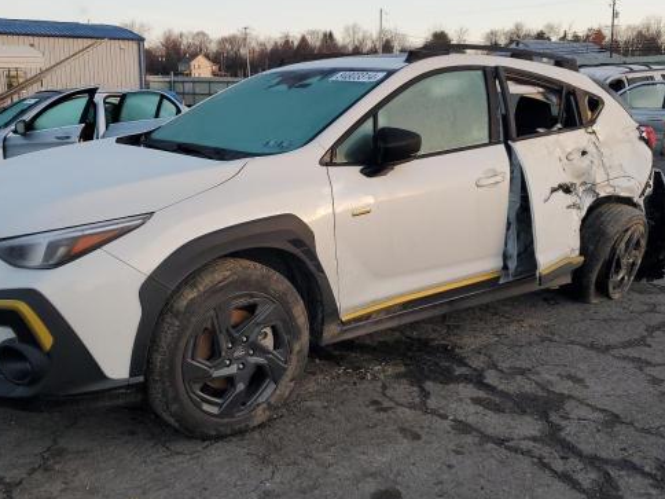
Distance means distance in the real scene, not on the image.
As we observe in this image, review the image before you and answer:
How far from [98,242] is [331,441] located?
1.30 meters

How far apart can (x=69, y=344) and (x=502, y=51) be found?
2969 mm

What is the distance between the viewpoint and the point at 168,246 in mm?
2663

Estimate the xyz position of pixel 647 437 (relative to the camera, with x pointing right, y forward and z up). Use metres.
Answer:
(1.38, 3.15, -0.83)

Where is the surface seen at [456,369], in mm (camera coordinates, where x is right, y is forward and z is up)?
(673, 3850, -650)

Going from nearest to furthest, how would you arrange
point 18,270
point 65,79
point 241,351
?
point 18,270 < point 241,351 < point 65,79

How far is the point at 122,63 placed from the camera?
1438 inches

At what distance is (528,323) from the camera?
461 cm

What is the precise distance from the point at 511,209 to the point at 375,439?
1573mm

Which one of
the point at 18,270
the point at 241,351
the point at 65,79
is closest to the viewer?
the point at 18,270

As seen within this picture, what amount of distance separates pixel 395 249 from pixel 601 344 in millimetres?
1681

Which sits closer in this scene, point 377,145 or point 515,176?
point 377,145

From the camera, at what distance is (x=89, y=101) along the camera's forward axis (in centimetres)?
824

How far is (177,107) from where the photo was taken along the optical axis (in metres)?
8.95

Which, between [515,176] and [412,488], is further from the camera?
[515,176]

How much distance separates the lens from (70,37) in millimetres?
35469

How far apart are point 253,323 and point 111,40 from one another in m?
36.0

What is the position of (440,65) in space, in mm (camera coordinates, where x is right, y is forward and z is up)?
(572, 3759, 980)

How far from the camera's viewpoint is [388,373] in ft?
12.4

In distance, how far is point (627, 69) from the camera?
17089mm

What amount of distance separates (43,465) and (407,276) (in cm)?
185

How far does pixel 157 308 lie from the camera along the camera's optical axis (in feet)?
8.67
